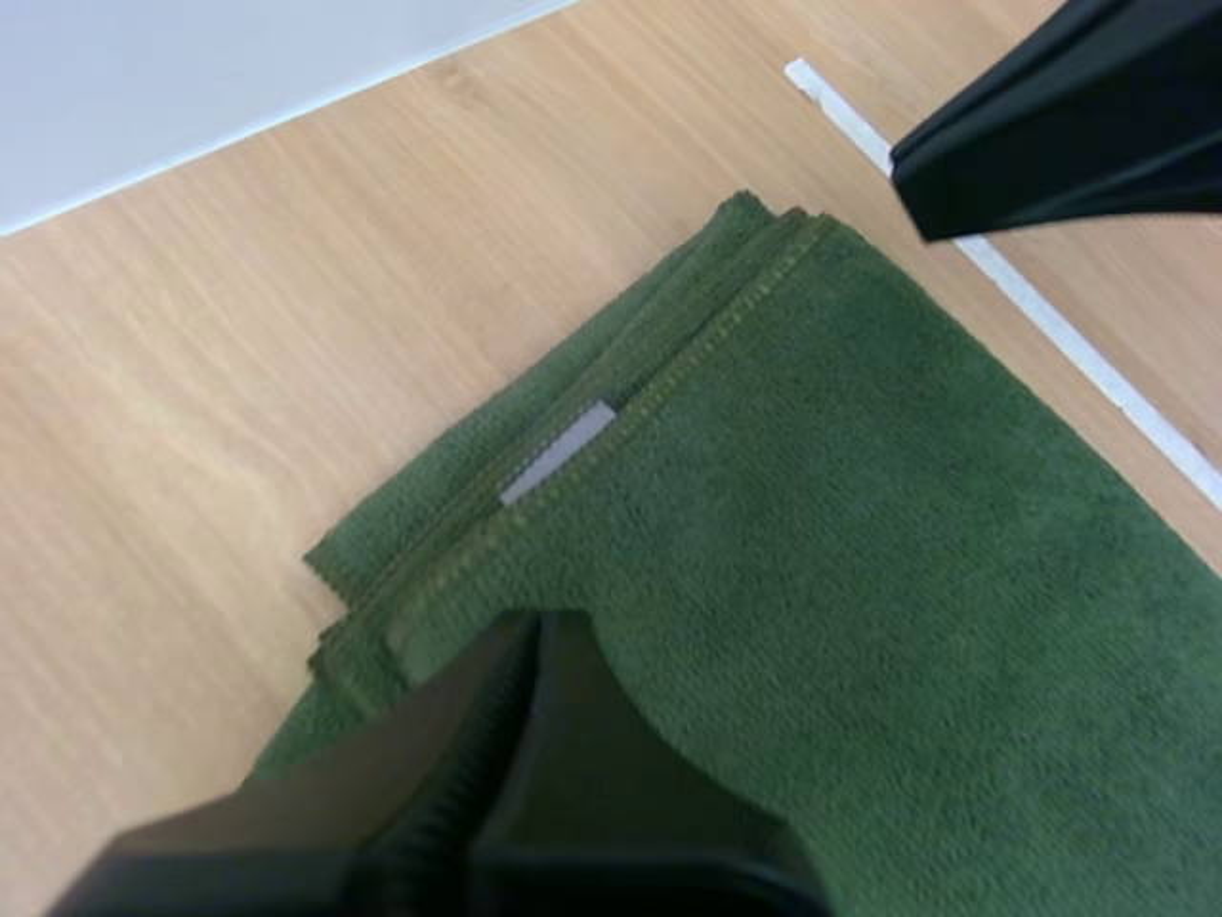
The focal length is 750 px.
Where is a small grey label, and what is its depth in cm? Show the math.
Location: (600, 411)
Endpoints: (501, 504), (607, 407)
Span in pixels = √((607 - 501)² + (504 - 407)²) = 144 px
Real span ≈ 3.2 cm
Depth = focal length · real span / span in pixels = 750 · 3.2 / 144 = 16.7 cm
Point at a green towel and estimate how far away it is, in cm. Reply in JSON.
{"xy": [867, 583], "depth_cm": 16.5}
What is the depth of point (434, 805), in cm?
6.4
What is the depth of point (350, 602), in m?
0.156
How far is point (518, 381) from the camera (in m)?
0.183
